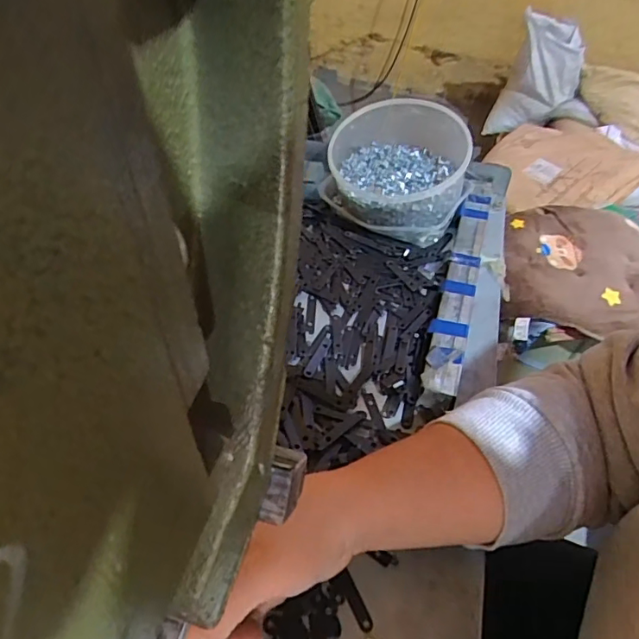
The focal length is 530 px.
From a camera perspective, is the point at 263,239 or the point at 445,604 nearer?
the point at 263,239

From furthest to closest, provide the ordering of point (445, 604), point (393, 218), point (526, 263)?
point (526, 263) → point (393, 218) → point (445, 604)

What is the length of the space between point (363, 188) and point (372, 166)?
2.01 inches

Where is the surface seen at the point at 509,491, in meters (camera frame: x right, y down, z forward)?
(0.113, 0.102, 0.313)

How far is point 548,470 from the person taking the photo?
32.3 cm

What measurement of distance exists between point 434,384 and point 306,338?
125 mm

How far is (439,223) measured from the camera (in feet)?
1.890

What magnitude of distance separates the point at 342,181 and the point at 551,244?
2.093 feet

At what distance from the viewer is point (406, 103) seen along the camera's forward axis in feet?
2.009

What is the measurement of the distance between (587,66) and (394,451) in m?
2.191

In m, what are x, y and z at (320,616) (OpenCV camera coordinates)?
(0.001, 0.181, 0.322)

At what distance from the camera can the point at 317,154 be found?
669 millimetres

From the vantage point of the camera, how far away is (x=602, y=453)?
0.335 m

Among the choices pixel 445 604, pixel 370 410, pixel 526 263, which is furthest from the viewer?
pixel 526 263

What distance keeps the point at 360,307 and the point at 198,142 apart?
1.241ft

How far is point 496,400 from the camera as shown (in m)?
0.359

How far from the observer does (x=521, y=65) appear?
2.007 metres

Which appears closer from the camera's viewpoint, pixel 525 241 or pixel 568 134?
pixel 525 241

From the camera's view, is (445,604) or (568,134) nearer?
(445,604)

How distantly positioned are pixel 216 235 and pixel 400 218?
42.6 centimetres

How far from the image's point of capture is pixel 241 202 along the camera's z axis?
147 millimetres

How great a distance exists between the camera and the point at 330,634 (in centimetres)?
31.7

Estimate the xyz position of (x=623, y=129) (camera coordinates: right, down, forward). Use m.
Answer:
(1.114, -0.696, 1.942)
